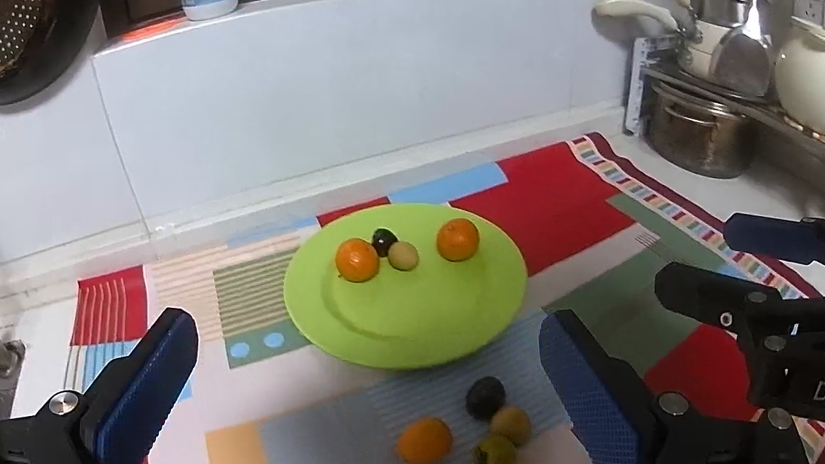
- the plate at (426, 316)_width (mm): 215
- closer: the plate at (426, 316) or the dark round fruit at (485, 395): dark round fruit
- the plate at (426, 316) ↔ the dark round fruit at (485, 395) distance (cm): 10.6
